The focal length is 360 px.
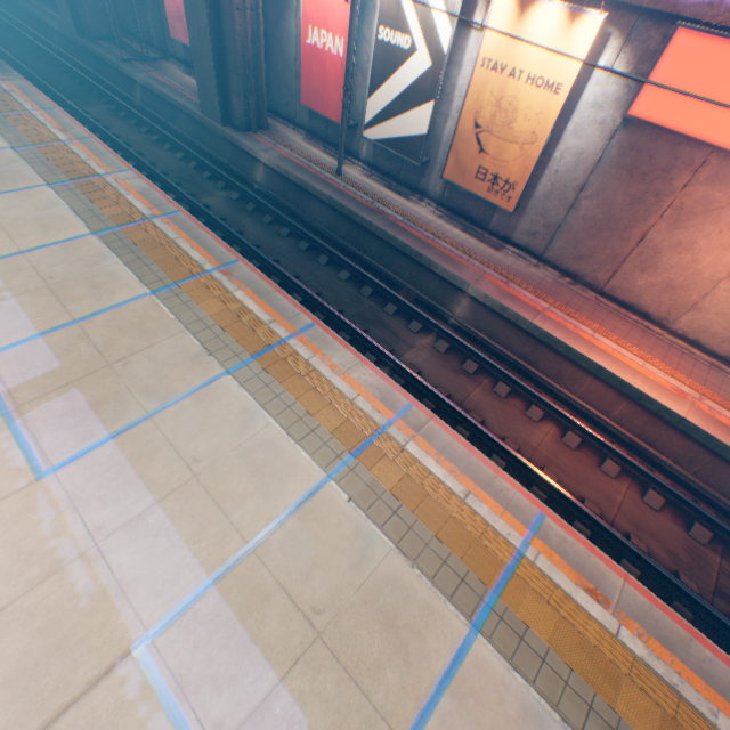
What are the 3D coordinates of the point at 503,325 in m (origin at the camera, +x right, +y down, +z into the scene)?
(4.00, -1.14, 10.53)

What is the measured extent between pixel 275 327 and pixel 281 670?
240 inches

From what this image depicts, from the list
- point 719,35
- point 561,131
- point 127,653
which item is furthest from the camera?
point 561,131

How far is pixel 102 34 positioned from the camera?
66.8 feet

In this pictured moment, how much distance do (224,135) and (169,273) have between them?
386 inches

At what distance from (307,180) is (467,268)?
680 centimetres

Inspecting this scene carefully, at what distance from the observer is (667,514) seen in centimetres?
815

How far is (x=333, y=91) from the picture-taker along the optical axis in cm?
1309

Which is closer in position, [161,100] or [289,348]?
[289,348]

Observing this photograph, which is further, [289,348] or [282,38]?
[282,38]

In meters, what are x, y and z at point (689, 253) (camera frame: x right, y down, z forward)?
(8.08, -2.77, 9.09)

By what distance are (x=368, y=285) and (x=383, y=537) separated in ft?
26.0

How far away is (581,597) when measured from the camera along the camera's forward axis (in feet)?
18.5

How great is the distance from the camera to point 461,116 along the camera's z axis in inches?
415

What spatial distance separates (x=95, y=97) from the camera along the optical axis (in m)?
18.4

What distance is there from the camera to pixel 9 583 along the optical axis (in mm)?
4738

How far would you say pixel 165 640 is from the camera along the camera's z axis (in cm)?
460

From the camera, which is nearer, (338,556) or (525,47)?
(338,556)

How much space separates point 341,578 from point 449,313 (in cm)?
805

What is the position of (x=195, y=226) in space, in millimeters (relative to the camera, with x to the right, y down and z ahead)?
(-4865, -3981, 10484)

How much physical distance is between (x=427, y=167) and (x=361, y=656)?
534 inches

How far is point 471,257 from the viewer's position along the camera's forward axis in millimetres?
11531

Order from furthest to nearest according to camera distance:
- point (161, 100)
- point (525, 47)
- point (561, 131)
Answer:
point (161, 100) → point (561, 131) → point (525, 47)
